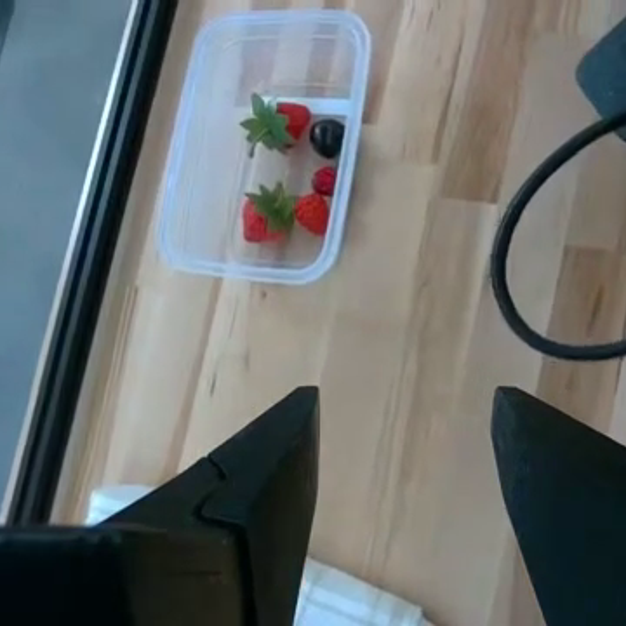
The physical width of the strawberry @ (x=266, y=207) comes out to 34mm.
